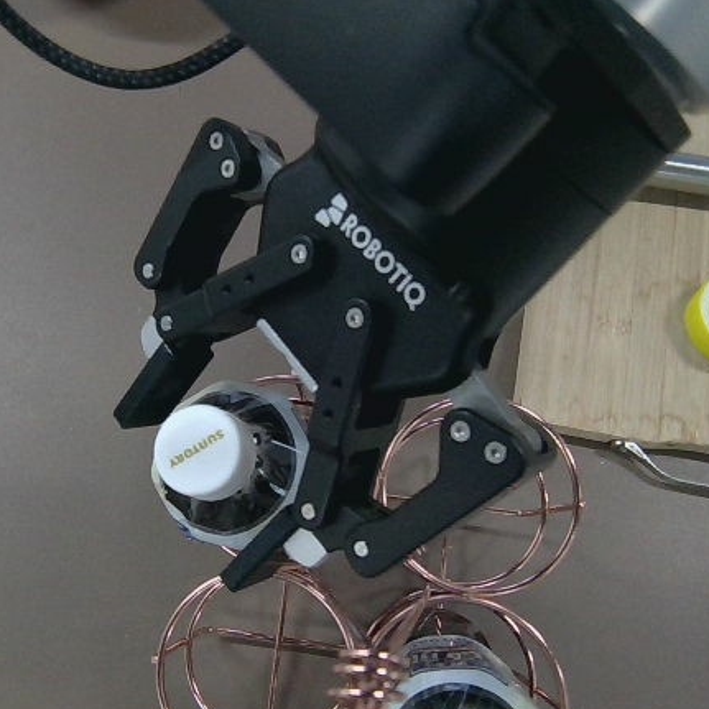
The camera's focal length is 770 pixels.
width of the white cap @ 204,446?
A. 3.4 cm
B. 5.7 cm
A
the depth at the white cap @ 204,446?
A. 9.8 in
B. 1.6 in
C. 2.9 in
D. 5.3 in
A
